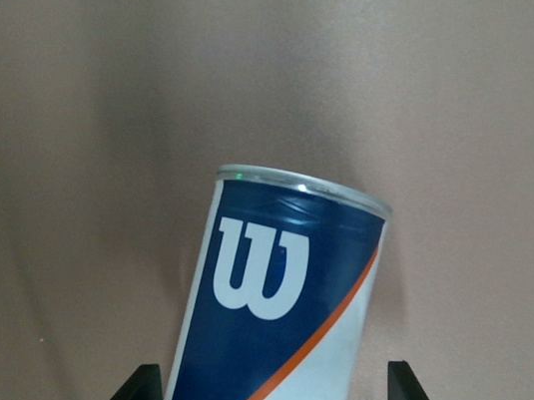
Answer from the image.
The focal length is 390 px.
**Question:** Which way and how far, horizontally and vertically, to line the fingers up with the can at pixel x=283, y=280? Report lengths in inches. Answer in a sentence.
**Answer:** You point straight at the can at pixel x=283, y=280 after moving 0.2 in to the right and 1.8 in up.

